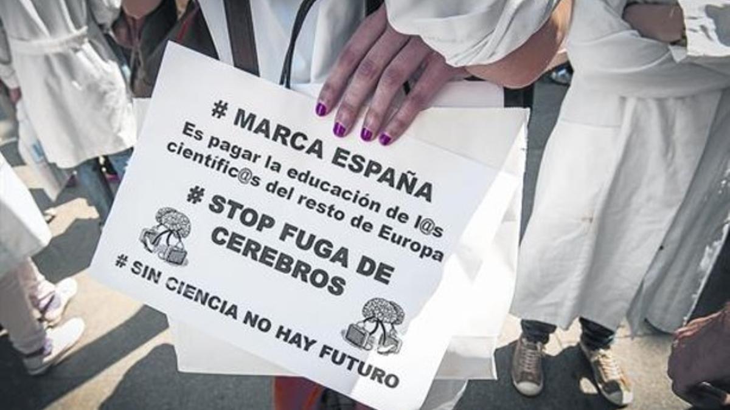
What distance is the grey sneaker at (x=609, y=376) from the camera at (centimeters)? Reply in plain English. The grey sneaker at (x=609, y=376) sits 174.2 cm from the camera.
